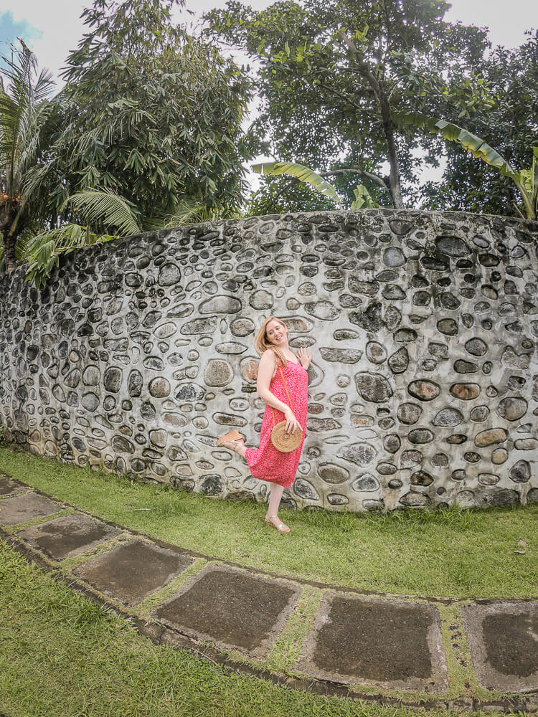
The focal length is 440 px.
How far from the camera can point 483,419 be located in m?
3.67

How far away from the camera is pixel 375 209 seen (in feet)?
12.2

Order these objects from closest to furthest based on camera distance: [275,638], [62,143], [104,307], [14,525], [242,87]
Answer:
[275,638]
[14,525]
[104,307]
[62,143]
[242,87]

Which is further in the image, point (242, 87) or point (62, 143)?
point (242, 87)

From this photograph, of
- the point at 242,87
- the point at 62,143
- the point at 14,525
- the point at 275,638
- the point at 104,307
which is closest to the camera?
the point at 275,638

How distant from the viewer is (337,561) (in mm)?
2895

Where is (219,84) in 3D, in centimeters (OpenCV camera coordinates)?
(-86, -470, 762)

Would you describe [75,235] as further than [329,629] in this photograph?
Yes

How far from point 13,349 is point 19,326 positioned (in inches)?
14.1

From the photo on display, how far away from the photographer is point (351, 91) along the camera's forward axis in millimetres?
9125

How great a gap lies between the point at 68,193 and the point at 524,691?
7.27 m

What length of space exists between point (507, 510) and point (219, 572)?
8.07ft

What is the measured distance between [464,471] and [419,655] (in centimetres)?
196

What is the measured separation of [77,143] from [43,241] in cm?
232

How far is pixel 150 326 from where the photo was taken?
14.3ft

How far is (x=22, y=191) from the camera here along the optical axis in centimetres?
657

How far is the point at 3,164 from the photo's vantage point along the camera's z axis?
656 centimetres

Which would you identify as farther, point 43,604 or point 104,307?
point 104,307

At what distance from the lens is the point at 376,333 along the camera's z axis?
12.0ft

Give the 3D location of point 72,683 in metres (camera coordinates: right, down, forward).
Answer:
(-0.80, 1.33, 1.82)

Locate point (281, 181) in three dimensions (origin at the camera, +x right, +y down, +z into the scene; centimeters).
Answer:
(26, -364, 911)

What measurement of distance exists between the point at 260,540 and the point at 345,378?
1.42 metres

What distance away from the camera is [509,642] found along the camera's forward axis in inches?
80.5
